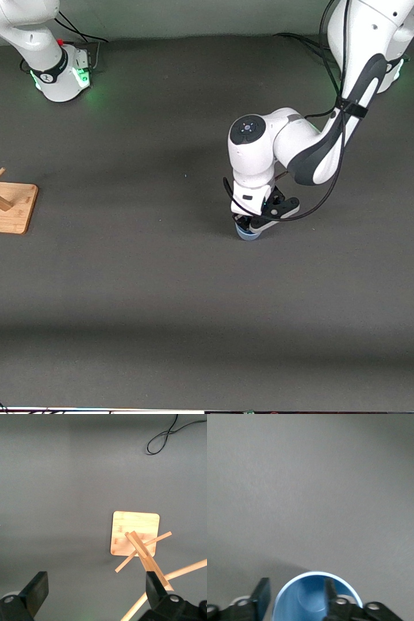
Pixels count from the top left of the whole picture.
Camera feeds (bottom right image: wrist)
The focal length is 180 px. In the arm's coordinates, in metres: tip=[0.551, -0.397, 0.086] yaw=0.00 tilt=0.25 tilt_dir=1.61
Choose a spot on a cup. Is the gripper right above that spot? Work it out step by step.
Cup: at (300, 607)
Going straight down, the gripper lands at: (301, 582)
Error right in the image ~ -0.002 m
Error up in the image ~ -0.029 m
Image right, in the arm's axes = (cos(yaw), sin(yaw)) = (cos(0.00), sin(0.00)) = (1.000, 0.000)
Image up, in the arm's axes = (-sin(yaw), cos(yaw)) = (0.000, 1.000)
Move = error right * image right + error up * image up = -0.002 * (1.000, 0.000) + (-0.029) * (0.000, 1.000) = (-0.002, -0.029) m
Goal = tip + move = (0.551, -0.397) + (-0.002, -0.029) = (0.549, -0.426) m
Length of the move = sqrt((-0.002)**2 + (-0.029)**2) = 0.029 m
Lined up (within 0.02 m)? 0.029 >= 0.02, so no
